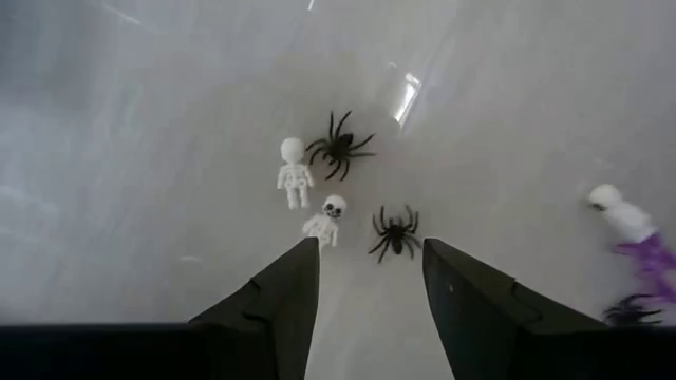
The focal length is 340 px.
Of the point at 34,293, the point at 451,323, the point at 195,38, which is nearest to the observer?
the point at 451,323

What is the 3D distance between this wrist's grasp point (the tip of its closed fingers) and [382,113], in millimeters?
89

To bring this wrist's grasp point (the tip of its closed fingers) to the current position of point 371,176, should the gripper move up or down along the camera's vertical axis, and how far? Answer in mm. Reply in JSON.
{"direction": "up", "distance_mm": 28}

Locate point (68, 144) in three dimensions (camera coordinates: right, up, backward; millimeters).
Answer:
(-138, 25, -172)

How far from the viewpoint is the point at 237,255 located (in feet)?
0.61

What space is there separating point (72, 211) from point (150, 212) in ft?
0.13

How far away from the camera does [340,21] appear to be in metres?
0.17

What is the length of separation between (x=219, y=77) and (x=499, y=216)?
164mm

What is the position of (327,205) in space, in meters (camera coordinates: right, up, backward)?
(-0.007, -0.006, -0.178)

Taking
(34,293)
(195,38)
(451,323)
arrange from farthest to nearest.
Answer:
(34,293), (195,38), (451,323)

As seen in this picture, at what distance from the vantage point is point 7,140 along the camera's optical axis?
0.17 metres

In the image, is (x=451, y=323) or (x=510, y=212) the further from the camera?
(x=510, y=212)

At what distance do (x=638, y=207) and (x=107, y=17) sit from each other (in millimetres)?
294

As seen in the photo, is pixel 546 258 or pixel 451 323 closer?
pixel 451 323

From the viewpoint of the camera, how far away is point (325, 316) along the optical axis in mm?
194

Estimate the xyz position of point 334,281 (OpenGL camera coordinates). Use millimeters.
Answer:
(-4, -49, -191)

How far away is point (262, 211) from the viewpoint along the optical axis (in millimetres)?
182

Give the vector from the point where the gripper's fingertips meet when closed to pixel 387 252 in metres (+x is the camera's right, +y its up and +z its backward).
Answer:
(0.015, -0.013, -0.079)

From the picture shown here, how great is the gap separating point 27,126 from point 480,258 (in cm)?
24.6

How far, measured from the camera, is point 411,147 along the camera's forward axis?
178mm

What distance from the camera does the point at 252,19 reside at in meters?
0.16

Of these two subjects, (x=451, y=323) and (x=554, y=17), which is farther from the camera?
(x=554, y=17)

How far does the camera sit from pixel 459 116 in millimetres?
176

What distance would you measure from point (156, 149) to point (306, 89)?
82 mm

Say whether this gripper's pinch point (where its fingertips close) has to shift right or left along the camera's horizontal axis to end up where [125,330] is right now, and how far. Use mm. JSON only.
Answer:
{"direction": "left", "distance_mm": 33}

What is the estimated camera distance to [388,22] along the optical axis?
0.544 ft

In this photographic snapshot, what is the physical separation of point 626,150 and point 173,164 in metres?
0.24
